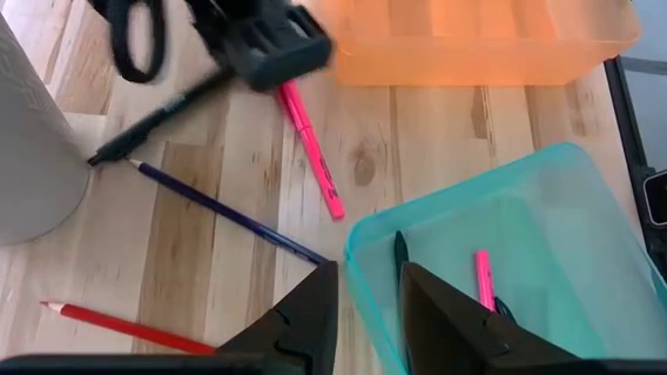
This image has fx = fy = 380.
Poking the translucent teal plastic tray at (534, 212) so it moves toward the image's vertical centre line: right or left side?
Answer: right
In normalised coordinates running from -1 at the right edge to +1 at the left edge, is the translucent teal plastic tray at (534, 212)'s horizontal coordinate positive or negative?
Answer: negative
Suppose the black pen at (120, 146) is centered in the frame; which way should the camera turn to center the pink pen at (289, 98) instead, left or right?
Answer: right
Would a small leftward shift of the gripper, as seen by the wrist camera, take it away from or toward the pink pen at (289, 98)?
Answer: toward
